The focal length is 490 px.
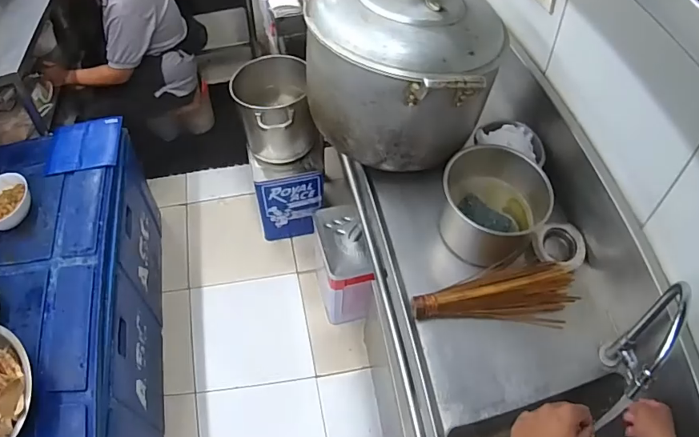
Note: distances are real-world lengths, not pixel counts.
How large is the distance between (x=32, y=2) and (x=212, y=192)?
1.03m

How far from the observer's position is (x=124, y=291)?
1181mm

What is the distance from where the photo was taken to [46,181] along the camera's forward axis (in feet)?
4.00

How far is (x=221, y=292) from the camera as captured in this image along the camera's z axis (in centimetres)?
162.1

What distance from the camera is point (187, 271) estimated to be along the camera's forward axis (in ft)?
5.41

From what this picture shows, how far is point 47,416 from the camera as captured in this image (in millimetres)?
869

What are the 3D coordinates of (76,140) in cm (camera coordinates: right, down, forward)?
(-82.8, -23.7, 132.5)

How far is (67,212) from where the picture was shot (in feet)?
3.87

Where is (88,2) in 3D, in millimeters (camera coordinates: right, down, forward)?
(-1135, -966, 1812)

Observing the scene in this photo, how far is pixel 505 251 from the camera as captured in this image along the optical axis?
0.81 meters

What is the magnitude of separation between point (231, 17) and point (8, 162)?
137.1 centimetres

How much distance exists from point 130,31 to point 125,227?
0.68 meters

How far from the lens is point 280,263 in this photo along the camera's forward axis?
169.5cm

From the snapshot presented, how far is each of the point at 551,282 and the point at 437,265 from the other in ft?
0.71

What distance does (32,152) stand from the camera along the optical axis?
1292 mm

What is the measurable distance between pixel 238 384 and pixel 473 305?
93.5 centimetres

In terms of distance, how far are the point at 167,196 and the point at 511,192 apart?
1.39 meters

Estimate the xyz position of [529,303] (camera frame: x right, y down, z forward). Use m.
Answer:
(0.295, 0.137, 0.759)
